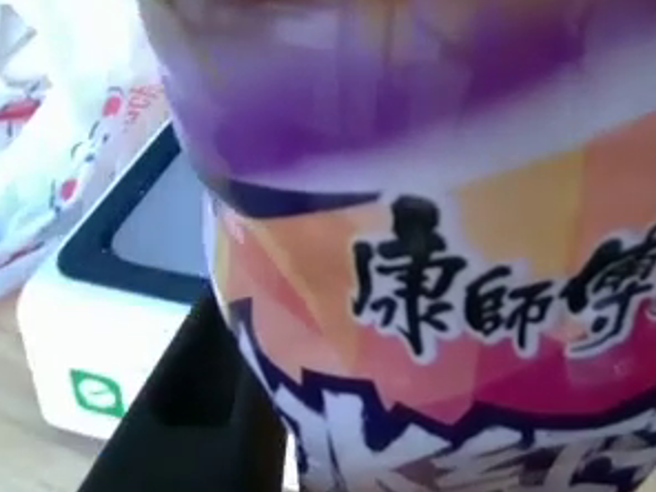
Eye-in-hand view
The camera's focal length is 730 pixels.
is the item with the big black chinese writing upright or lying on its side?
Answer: it's roughly upright, with the writing the right way up.
Tell me how far into the scene the surface at (76, 131) sits, measured from the camera. Answer in a sentence.
Answer: I'd say 33.8 cm.
When you look at this photo, can you tell me which of the two, the surface at (5, 466) or the surface at (18, 269), is positioned farther away from the camera that took it? Answer in a sentence.
Answer: The surface at (18, 269) is further.
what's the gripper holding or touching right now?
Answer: it looks to be up against a drink bottle with a purple and orange label.
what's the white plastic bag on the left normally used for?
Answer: it's normally used for carrying or holding things.
depth from camera for the scanner located at (114, 289)
Answer in a sentence.
Answer: I'd say 22.1 cm.
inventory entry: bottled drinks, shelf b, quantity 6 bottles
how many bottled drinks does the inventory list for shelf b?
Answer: it lists 6 bottles.
